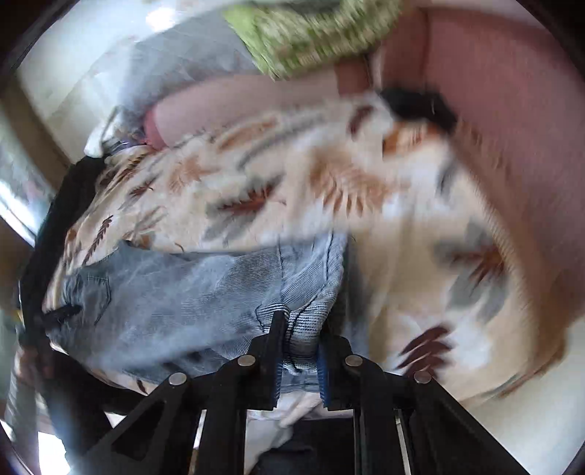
What's the depth of the pants near 175,292 in this frame? [millimetres]
Answer: 253
Camera-to-point at 298,343 range? [millimetres]
Answer: 100
Which is nearer in depth, the point at 378,80 or the point at 482,249?
Answer: point at 482,249
How far away does the blanket near 421,226 sit from the point where this was shot? [millimetres]
Answer: 252
Is the point at 377,164 at a shallower depth than the point at 344,220? Return a boolean.
Answer: False
